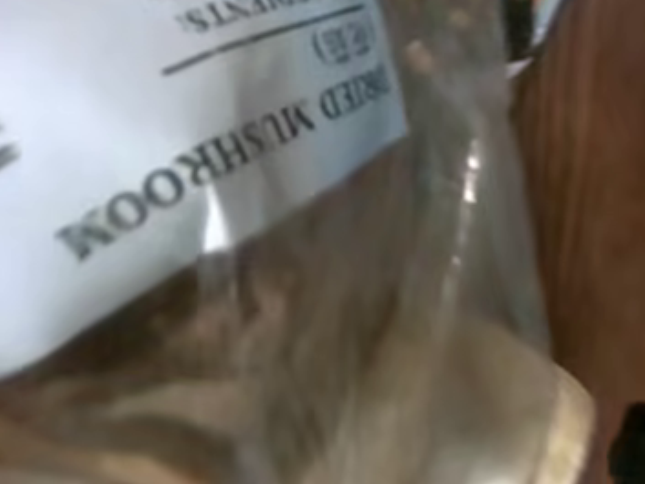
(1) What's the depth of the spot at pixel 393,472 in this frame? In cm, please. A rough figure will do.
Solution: 7
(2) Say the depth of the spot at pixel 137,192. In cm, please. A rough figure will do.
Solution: 4
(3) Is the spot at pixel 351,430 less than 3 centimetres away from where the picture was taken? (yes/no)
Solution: No.
